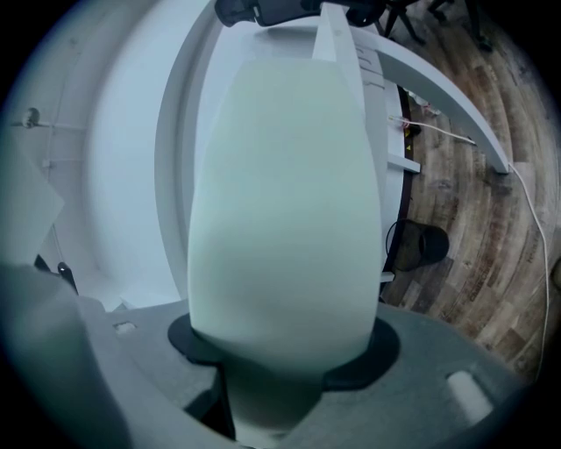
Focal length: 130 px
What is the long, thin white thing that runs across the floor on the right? It looks like a white cable.
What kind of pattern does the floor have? Wood-grain planks
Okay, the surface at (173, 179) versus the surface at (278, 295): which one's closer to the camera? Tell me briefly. Going with the surface at (278, 295).
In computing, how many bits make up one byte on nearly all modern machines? Eight bits
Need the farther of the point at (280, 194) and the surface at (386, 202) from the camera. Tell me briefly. The surface at (386, 202) is the more distant one.
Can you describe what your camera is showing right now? A large pale, whitish-green object fills the middle of a fisheye view, with grey gripper parts below it, white surfaces behind it and a floor off to the right.
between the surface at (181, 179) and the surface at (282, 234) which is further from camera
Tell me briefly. The surface at (181, 179) lies farther out.
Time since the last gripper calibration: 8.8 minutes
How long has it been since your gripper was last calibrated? 8.8 minutes
